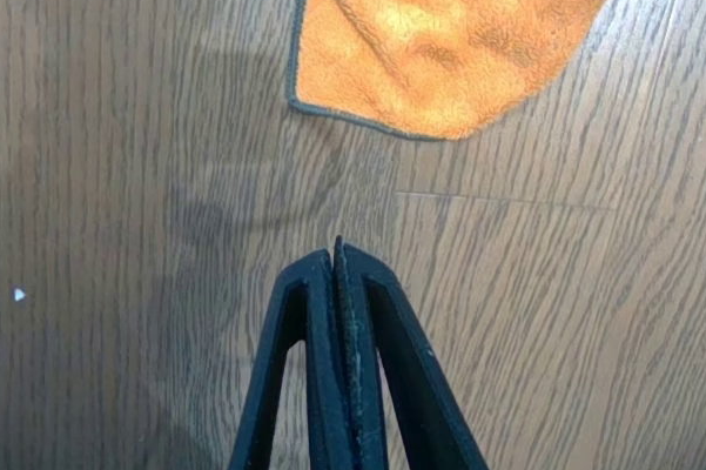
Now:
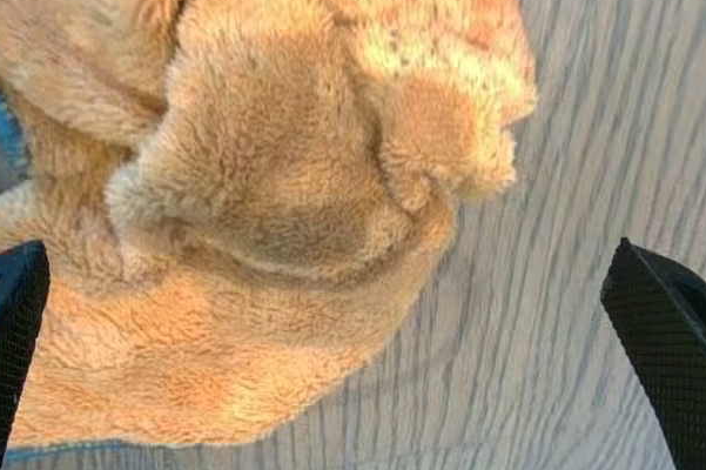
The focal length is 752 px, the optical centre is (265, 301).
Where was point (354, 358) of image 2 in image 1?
[534, 84]
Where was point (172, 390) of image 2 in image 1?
[420, 81]
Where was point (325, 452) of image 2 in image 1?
[491, 182]
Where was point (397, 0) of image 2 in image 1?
out of view
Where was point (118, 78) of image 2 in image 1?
out of view
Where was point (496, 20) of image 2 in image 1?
out of view
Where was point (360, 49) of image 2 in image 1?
out of view
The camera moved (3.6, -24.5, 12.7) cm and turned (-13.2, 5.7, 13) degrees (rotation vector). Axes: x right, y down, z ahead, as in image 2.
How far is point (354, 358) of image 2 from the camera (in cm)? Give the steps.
Match in image 1: (534, 84)
Lens distortion: small
Without the rotation = (534, 84) rotated by (13.2, -5.7, -13) degrees = (397, -164)
Disparity in y = -164 − 358 = -522 px
Pixels from centre = -164 − 301 = -465 px
Depth = (focal length × move down − pixels from centre × move ahead) / disparity = (752 × (-24.5) − (-465) × 12.7) / (-522) = (-18424 − (-5905.5)) / (-522) = -12518.5 / (-522) = 24.0 cm
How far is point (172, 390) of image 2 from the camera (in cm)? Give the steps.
Match in image 1: (420, 81)
Lens distortion: small
Without the rotation = (420, 81) rotated by (13.2, -5.7, -13) degrees = (277, -144)
Disparity in y = -144 − 390 = -534 px
Pixels from centre = -144 − 301 = -445 px
Depth = (focal length × move down − pixels from centre × move ahead) / disparity = (752 × (-24.5) − (-445) × 12.7) / (-534) = (-18424 − (-5651.5)) / (-534) = -12772.5 / (-534) = 23.9 cm
